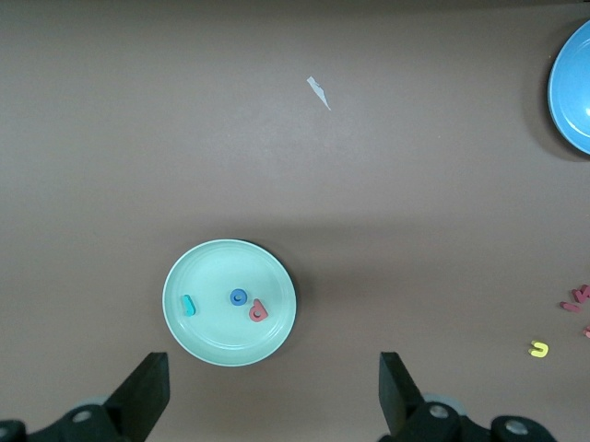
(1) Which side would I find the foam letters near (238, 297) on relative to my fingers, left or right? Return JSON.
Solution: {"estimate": "left"}
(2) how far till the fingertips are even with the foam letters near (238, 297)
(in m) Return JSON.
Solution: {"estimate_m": 0.377}
